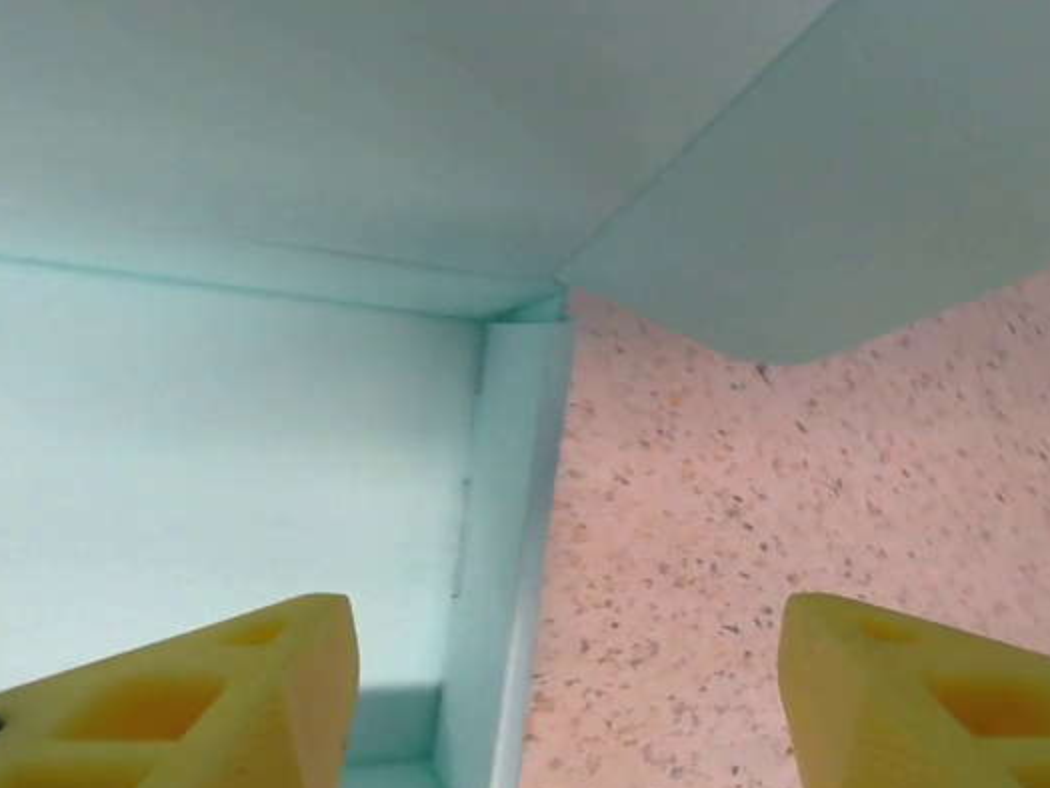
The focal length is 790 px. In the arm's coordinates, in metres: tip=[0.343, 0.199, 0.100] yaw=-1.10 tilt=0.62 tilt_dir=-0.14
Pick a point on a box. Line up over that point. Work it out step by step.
Box: at (285, 133)
Going straight down, the gripper lands at: (420, 516)
Offset right in the image ≈ -0.031 m
Offset up in the image ≈ 0.062 m
Image right, in the arm's axes = (cos(yaw), sin(yaw)) = (cos(-1.10), sin(-1.10)) = (0.454, -0.891)
Image up, in the arm's axes = (-sin(yaw), cos(yaw)) = (0.891, 0.454)
Move = offset right × image right + offset up × image up = -0.031 × (0.454, -0.891) + 0.062 × (0.891, 0.454) = (0.041, 0.056) m
Target = tip + move = (0.343, 0.199) + (0.041, 0.056) = (0.384, 0.255) m
Length of the move = √(0.041² + 0.056²) = 0.069 m
Lined up before the move (within 0.02 m)? 0.069 ≥ 0.02, so no
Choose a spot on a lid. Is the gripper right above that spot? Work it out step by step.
Lid: at (459, 63)
Going straight down, the gripper lands at: (420, 516)
Offset right in the image ≈ -0.014 m (measured parallel to the ground, though from here the point appears right of the landing spot)
Offset up in the image ≈ 0.065 m
Image right, in the arm's axes = (cos(yaw), sin(yaw)) = (cos(-1.10), sin(-1.10)) = (0.454, -0.891)
Image up, in the arm's axes = (-sin(yaw), cos(yaw)) = (0.891, 0.454)
Move = offset right × image right + offset up × image up = -0.014 × (0.454, -0.891) + 0.065 × (0.891, 0.454) = (0.052, 0.042) m
Target = tip + move = (0.343, 0.199) + (0.052, 0.042) = (0.395, 0.241) m
Length of the move = √(0.052² + 0.042²) = 0.067 m
Lined up (within 0.02 m)? 0.067 ≥ 0.02, so no
